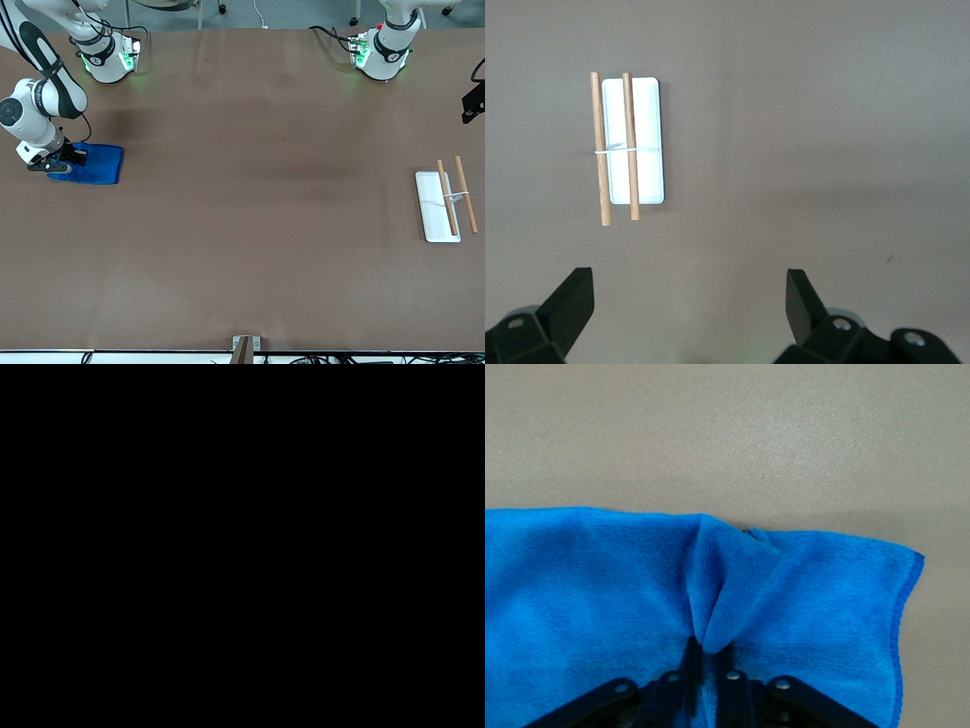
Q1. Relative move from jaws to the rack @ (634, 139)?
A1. 0.120 meters to the left, then 0.069 meters up, then 0.402 meters forward

